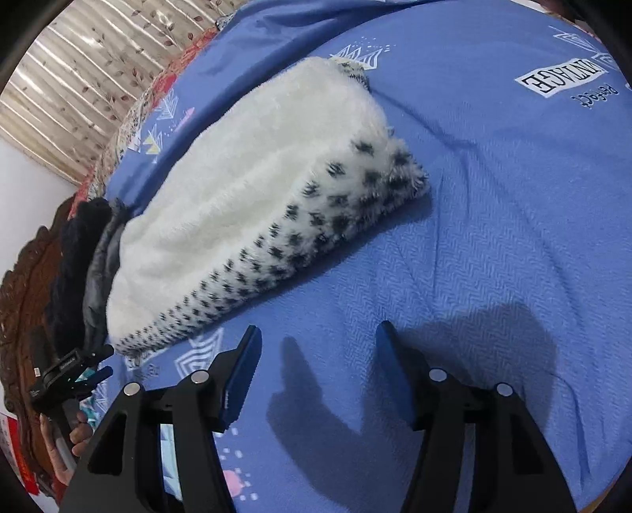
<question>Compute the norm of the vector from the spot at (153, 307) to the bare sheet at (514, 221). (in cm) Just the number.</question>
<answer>31.1</answer>
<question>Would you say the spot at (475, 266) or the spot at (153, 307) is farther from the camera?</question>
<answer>spot at (153, 307)</answer>
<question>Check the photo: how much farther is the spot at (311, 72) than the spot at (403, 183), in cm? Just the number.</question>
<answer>5.7</answer>
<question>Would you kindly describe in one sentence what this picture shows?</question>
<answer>A fluffy white cloth with a black-spotted border lies on a blue printed sheet on a bed, with a black two-fingered gripper in the foreground, a hand holding another black device at the left, and a pale curtain in the background.</answer>
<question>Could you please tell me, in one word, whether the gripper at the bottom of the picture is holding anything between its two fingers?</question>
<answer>No</answer>
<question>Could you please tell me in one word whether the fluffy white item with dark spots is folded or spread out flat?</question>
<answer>Folded</answer>
